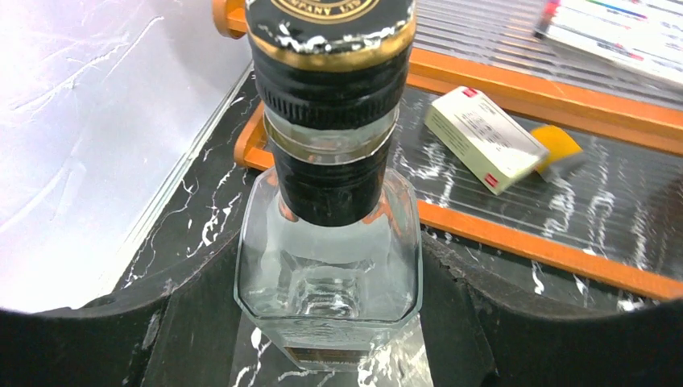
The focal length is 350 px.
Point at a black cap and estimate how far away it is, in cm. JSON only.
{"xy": [330, 44], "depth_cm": 5.4}
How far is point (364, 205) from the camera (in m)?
0.103
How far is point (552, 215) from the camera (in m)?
0.352
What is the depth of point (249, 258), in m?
0.122
